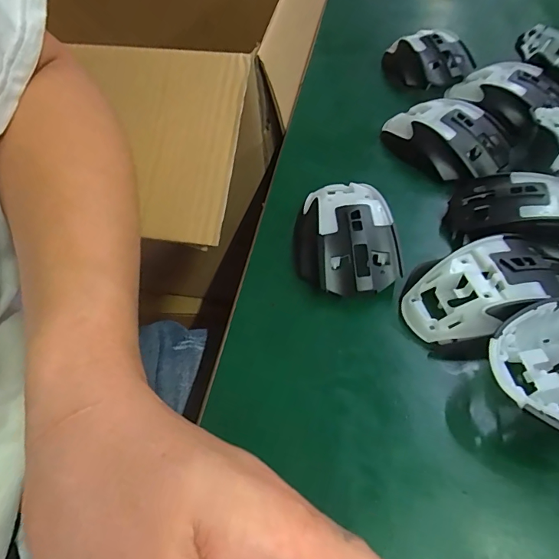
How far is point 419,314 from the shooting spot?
0.930ft

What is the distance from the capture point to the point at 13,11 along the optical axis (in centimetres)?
23.4

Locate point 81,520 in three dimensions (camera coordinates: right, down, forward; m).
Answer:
(-0.057, 0.069, 0.124)

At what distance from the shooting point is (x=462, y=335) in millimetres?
269

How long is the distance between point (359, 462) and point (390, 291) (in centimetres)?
11.9

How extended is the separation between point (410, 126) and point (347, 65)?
0.196 meters

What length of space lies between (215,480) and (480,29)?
0.757 metres

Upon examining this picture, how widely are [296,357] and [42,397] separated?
16.8cm

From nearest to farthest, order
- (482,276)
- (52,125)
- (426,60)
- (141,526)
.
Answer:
(141,526), (52,125), (482,276), (426,60)

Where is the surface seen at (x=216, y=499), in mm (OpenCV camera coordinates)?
(-20, 69, 135)

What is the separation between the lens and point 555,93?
387mm

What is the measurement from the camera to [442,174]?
14.42 inches

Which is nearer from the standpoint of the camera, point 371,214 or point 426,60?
point 371,214

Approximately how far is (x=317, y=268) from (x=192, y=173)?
0.141m

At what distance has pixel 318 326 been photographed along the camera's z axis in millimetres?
301

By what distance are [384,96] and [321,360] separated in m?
0.328

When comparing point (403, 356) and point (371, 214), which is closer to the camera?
point (403, 356)

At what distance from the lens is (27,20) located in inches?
9.62

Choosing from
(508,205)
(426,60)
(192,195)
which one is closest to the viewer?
(508,205)

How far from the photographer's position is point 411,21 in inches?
21.79

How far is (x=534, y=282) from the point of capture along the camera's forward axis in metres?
0.265

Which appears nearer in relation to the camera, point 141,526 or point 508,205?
point 141,526

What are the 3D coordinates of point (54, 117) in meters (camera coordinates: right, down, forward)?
(-0.129, -0.093, 0.247)
